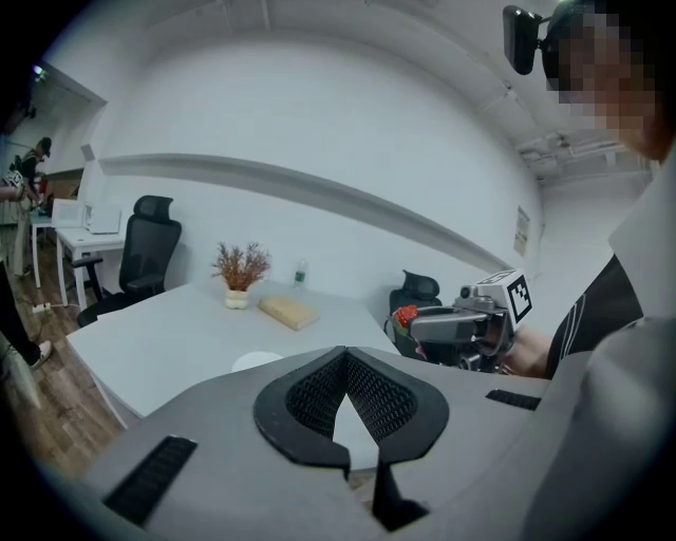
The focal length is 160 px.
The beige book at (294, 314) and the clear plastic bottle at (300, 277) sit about 456 millimetres from each other.
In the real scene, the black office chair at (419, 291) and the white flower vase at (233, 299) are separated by 1082 millimetres, point to point.
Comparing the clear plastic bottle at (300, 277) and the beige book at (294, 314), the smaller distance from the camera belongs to the beige book.
